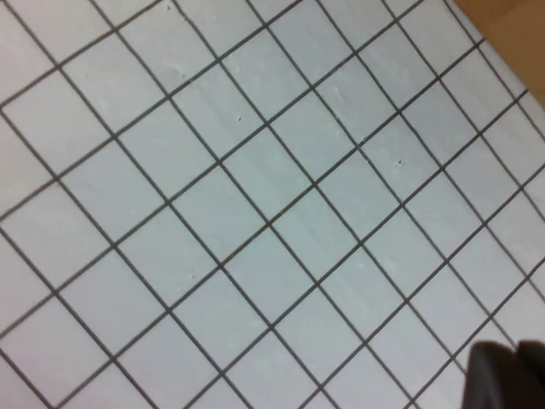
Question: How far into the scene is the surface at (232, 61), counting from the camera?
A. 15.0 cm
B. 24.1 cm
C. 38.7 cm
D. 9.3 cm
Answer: C

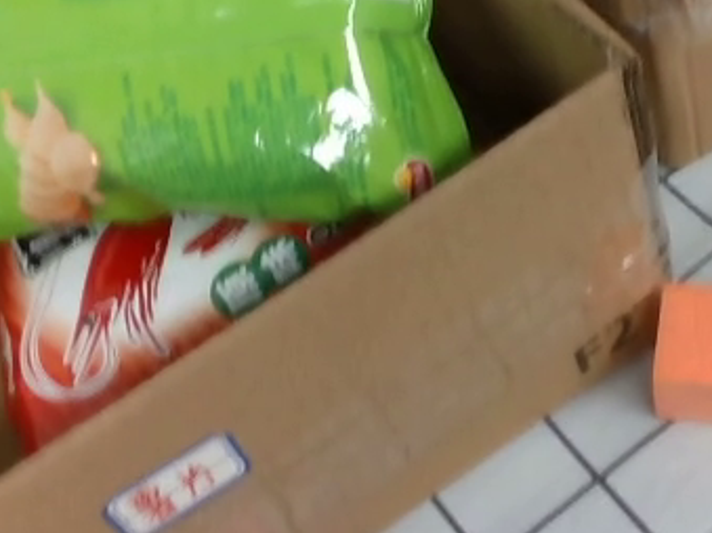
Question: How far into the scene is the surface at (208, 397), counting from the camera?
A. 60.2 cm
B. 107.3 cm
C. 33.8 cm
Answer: C

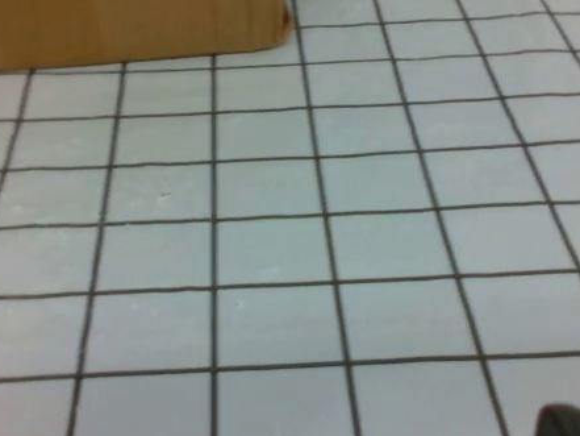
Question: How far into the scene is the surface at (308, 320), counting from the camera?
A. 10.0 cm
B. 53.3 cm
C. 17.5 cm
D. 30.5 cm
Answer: D

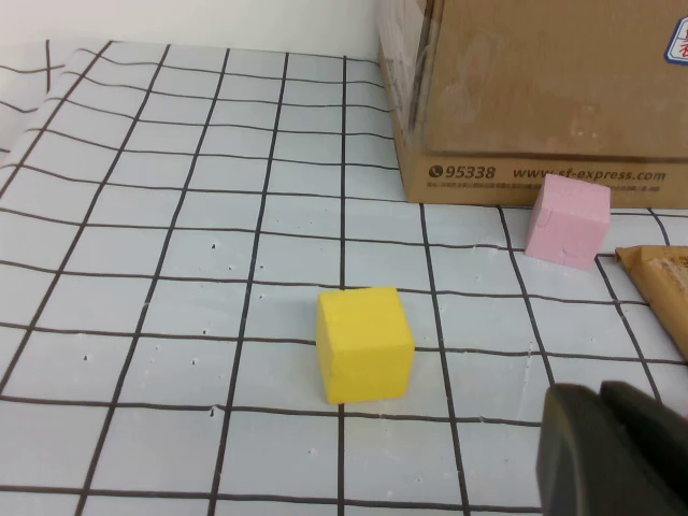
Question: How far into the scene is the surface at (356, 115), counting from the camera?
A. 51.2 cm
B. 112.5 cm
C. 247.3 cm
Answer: A

